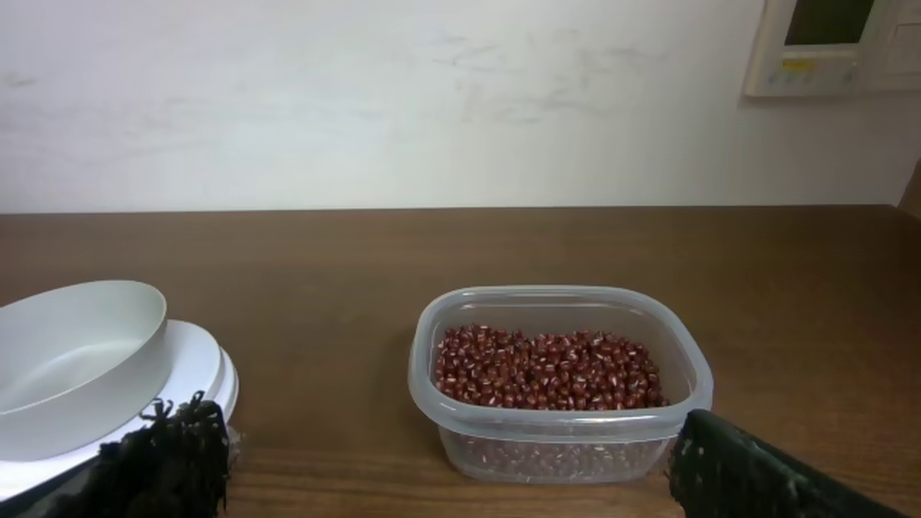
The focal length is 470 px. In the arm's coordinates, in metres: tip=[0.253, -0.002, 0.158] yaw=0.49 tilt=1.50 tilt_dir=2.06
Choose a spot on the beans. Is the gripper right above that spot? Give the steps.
Beans: pixel (547, 369)
Spot straight below the gripper: below the picture
Error right in the picture ~ 0.050 m
Error up in the picture ~ 0.150 m
Picture right, in the arm's axes = (cos(yaw), sin(yaw)) = (cos(0.49), sin(0.49)) = (0.882, 0.471)
Picture up, in the arm's axes = (-sin(yaw), cos(yaw)) = (-0.471, 0.882)
Move = error right * picture right + error up * picture up = 0.050 * (0.882, 0.471) + 0.150 * (-0.471, 0.882) = (-0.027, 0.156) m
New position = tip + move = (0.253, -0.002) + (-0.027, 0.156) = (0.226, 0.154) m
Distance to move = sqrt((-0.027)**2 + 0.156**2) = 0.158 m
Lined up (within 0.02 m)? 0.158 >= 0.02, so no
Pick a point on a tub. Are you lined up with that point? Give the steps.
Tub: pixel (561, 438)
Spot straight below the gripper: below the picture
Error right in the picture ~ 0.047 m
Error up in the picture ~ 0.087 m
Picture right, in the arm's axes = (cos(yaw), sin(yaw)) = (cos(0.49), sin(0.49)) = (0.882, 0.471)
Picture up, in the arm's axes = (-sin(yaw), cos(yaw)) = (-0.471, 0.882)
Move = error right * picture right + error up * picture up = 0.047 * (0.882, 0.471) + 0.087 * (-0.471, 0.882) = (0.000, 0.099) m
New position = tip + move = (0.253, -0.002) + (0.000, 0.099) = (0.253, 0.097) m
Distance to move = sqrt(0.000**2 + 0.099**2) = 0.099 m
Lined up (within 0.02 m)? 0.099 >= 0.02, so no
